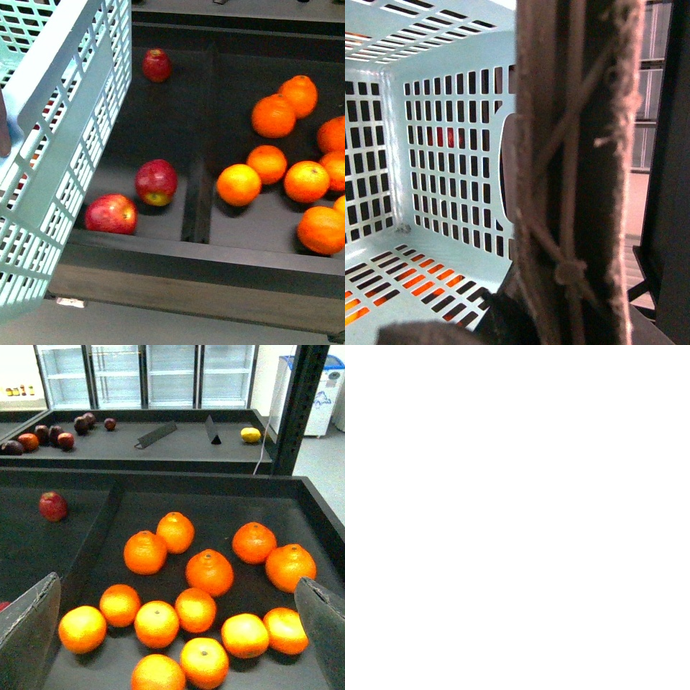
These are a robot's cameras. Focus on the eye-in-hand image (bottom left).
In the gripper frame, the vertical correction needed to align with the oranges at (155, 622) is 31.6 cm down.
In the left-right direction, the oranges at (155, 622) are displaced from the claw by 0.6 cm left.
The forward offset of the oranges at (155, 622) from the gripper's fingertips along the approach axis is 25.2 cm.
